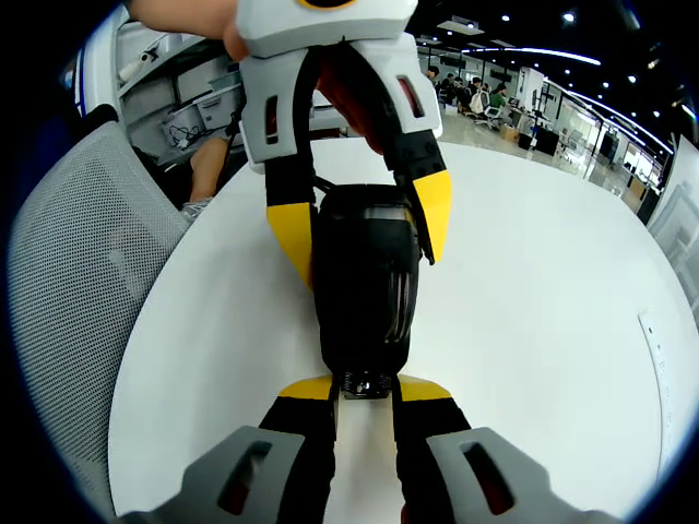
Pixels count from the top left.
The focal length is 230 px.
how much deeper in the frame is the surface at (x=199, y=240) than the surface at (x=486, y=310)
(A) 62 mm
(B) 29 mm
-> A
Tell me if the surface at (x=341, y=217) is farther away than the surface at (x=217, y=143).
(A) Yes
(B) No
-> B
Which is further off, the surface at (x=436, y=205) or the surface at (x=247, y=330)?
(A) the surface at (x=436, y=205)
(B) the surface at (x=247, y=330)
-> B
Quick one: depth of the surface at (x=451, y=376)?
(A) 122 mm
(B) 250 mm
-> A
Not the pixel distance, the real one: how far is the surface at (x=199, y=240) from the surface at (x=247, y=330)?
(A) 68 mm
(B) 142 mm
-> B
